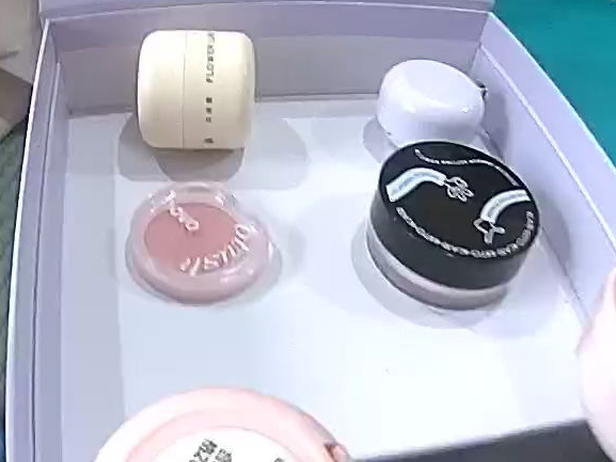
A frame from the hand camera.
**Question:** If you stood facing the lens, would the cream jar at (198, 90) be on your right compared to the small white jar at (432, 104)?
**Answer:** yes

**Question:** Which side of the open lilac box at (75, 328) would you tap to send it toward the middle of the picture, right or left?
**Answer:** left

**Question:** Would shifting the cream jar at (198, 90) to the right, in the camera's view, reduce its clearance from the small white jar at (432, 104)?
**Answer:** yes

